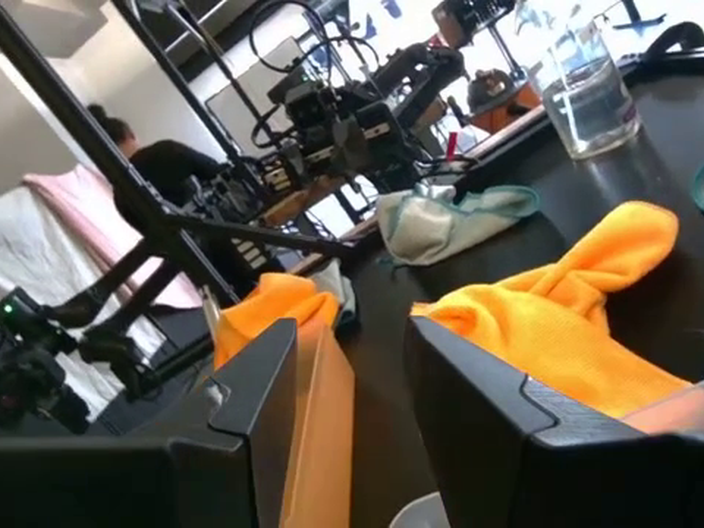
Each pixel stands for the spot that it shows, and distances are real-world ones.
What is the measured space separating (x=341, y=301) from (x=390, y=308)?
76mm

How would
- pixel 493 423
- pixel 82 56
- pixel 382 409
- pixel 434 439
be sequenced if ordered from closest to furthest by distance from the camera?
1. pixel 493 423
2. pixel 434 439
3. pixel 382 409
4. pixel 82 56

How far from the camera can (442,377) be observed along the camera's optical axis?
8.6 cm

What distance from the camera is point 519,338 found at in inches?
12.35

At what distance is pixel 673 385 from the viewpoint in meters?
0.275

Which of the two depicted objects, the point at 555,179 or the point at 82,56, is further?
the point at 82,56

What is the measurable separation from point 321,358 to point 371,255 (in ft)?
1.196

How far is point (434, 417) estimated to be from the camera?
0.294 feet

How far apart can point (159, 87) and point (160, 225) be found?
138.88 inches

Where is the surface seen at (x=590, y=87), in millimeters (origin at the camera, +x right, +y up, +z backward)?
(264, 197, -548)

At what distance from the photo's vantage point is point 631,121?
557 millimetres

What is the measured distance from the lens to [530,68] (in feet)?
1.882

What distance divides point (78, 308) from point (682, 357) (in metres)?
0.842

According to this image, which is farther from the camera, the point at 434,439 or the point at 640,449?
the point at 434,439

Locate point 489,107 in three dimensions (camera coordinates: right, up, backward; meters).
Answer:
(0.856, 0.983, -3.065)

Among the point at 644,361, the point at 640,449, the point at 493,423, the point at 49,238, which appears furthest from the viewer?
the point at 49,238

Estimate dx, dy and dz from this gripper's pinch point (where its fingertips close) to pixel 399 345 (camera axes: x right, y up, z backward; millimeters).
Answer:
(45, -64, -379)

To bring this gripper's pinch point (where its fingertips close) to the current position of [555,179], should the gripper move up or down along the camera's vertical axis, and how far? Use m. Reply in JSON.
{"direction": "up", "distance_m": 0.120}

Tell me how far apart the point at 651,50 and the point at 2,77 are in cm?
402.7

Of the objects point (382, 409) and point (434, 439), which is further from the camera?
point (382, 409)

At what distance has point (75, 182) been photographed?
3084 millimetres

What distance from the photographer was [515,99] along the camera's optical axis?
3045 millimetres

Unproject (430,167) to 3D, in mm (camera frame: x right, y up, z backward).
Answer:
(123, 152, -767)

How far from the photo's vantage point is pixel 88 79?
374.5 centimetres

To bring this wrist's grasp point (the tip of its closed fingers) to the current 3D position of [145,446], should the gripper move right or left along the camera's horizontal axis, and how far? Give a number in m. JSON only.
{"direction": "left", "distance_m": 0.017}

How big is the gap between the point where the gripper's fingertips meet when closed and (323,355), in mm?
322

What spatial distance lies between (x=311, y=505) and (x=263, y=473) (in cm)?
26.2
